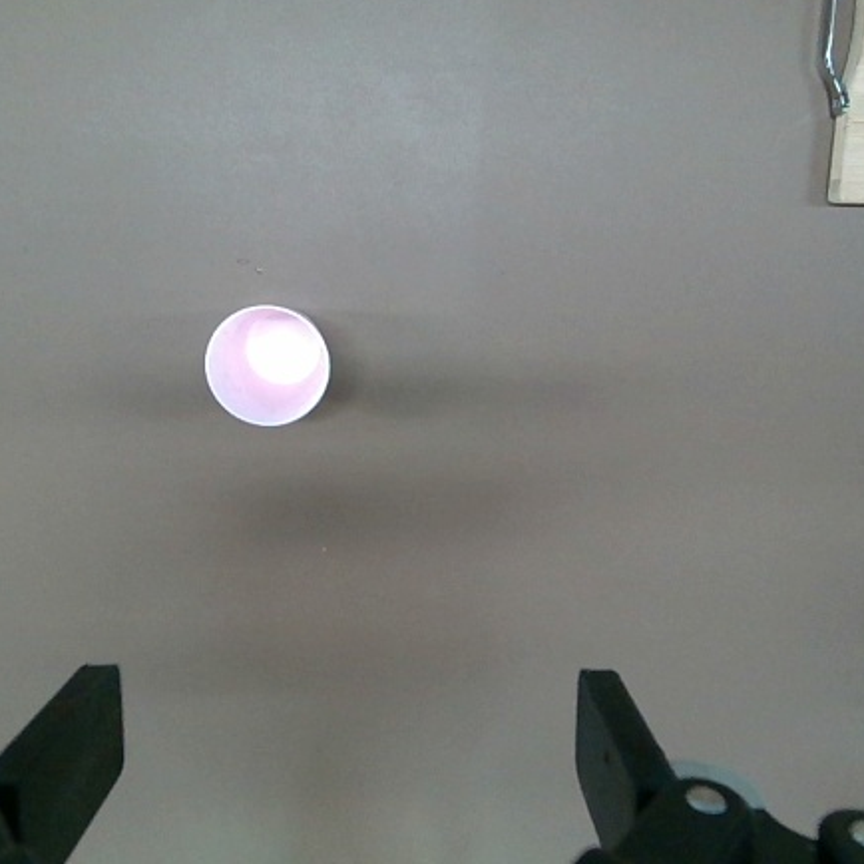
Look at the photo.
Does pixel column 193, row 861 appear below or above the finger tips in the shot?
below
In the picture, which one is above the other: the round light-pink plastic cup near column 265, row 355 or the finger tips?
the round light-pink plastic cup near column 265, row 355
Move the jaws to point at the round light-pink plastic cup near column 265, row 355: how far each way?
left 87 millimetres; up 56 millimetres
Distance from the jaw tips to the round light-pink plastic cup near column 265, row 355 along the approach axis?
approximately 391 millimetres
